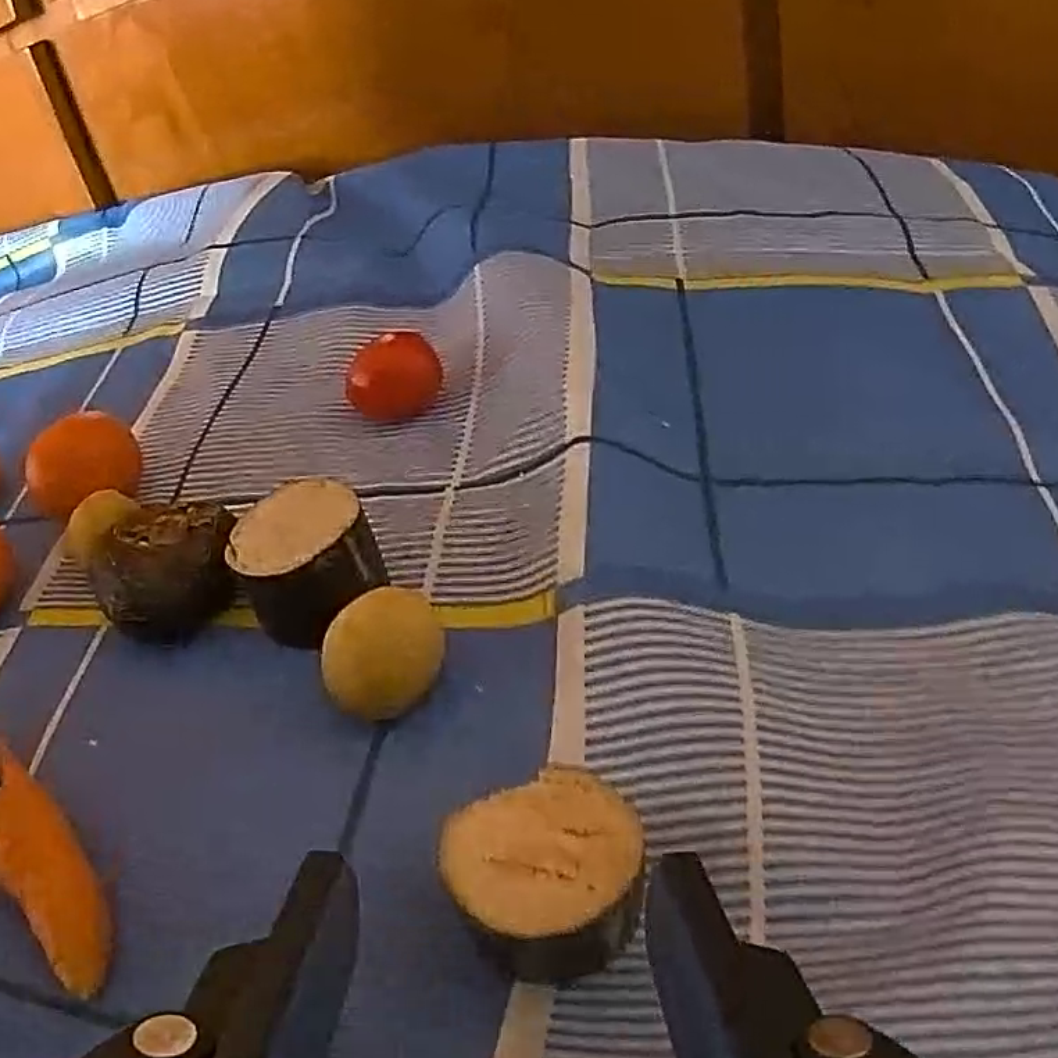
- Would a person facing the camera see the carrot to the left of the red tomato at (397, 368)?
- No.
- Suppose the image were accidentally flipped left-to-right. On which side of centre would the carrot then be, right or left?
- Right.
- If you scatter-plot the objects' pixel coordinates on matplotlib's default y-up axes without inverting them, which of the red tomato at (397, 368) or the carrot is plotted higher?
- The carrot.
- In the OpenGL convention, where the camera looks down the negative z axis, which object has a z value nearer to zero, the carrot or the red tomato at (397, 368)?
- The carrot.
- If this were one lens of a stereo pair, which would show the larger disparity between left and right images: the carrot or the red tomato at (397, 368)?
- The carrot.
